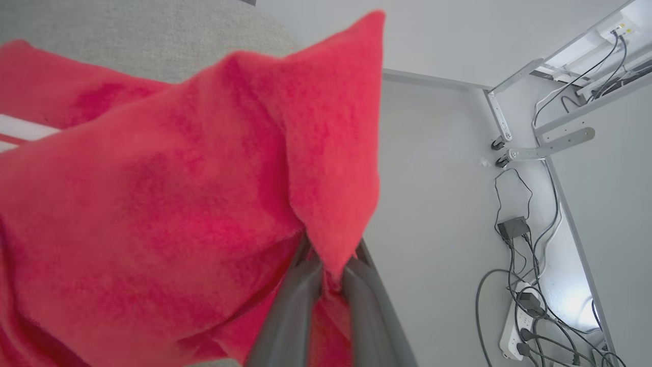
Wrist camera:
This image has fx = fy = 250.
how far away is point (79,25) from the camera in this shot
Answer in mm. -> About 209 millimetres.
What's the as-the-crow-flies distance from point (53,14) to point (79,43), in mm? -> Roughly 42 millimetres in a straight line.
Estimate the distance that separates point (79,25) and point (62,31). Answer in mm. -> I'd say 14 millimetres.
Estimate the distance between the camera and point (62,31). Answer in mm. -> Somewhere near 204 millimetres.
